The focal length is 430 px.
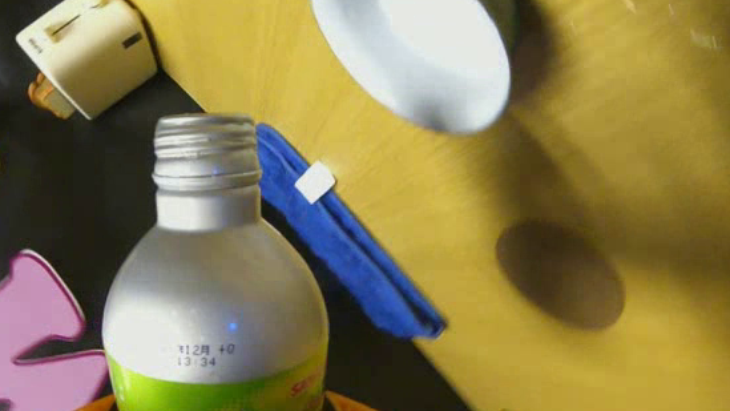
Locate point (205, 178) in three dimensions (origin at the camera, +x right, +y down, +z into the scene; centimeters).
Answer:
(-3.7, -0.7, 9.3)

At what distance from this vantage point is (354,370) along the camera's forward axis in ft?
1.626

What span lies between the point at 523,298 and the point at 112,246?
437mm

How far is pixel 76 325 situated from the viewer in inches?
15.09

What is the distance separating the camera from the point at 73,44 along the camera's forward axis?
1.236 ft

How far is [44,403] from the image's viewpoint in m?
0.336

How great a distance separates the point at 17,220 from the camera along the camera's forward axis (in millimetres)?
396

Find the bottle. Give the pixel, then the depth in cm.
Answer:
(216, 353), 8.4 cm

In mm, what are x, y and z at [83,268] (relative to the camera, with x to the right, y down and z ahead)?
(-323, 85, 411)

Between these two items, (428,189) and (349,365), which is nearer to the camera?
(428,189)

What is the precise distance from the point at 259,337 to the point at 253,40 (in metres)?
0.269

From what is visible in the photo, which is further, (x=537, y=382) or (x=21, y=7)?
(x=21, y=7)

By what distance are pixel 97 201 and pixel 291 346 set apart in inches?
18.37

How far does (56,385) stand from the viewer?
350 mm

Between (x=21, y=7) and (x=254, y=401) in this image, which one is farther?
(x=21, y=7)

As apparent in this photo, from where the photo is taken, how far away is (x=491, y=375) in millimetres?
414

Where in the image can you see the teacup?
(412, 36)

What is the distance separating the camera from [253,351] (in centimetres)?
8.8

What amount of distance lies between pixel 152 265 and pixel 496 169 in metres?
0.173
